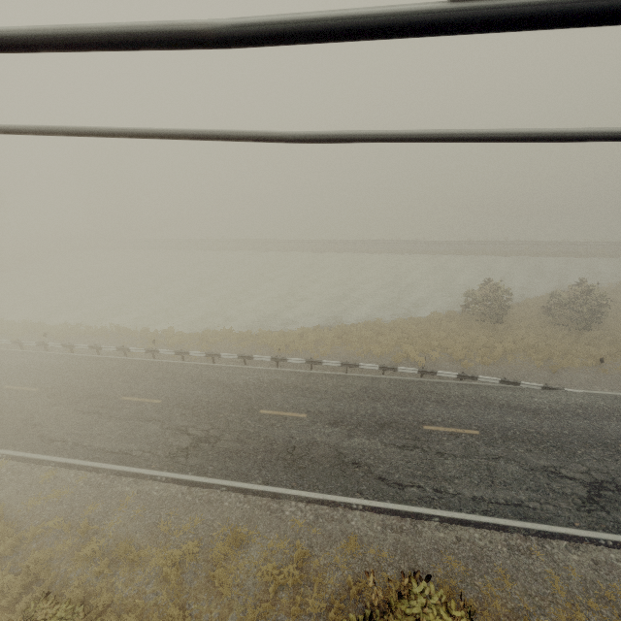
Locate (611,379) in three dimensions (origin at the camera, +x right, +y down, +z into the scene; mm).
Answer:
(15828, 3645, 16312)

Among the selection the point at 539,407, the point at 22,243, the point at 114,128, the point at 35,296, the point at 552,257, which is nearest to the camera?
the point at 114,128

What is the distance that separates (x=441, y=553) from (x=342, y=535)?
3.00 m

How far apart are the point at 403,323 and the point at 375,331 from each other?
2.55m

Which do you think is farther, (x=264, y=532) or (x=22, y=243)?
(x=22, y=243)

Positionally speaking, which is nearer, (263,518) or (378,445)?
(263,518)

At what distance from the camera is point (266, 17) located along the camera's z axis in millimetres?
979

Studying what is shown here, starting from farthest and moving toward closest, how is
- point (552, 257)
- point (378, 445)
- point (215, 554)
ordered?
1. point (552, 257)
2. point (378, 445)
3. point (215, 554)

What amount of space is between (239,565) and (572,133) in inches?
467

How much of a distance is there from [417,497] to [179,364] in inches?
572

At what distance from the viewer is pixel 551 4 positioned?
2.69 feet

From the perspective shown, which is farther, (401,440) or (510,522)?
(401,440)

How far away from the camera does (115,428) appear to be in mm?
14078

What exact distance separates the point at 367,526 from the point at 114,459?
33.3 feet

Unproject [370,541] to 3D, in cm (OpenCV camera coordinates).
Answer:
(186, 721, 968)

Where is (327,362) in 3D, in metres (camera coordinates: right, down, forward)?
(0.93, 2.86, 17.08)

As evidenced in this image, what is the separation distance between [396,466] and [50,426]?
15483 millimetres

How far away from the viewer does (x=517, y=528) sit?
977 centimetres
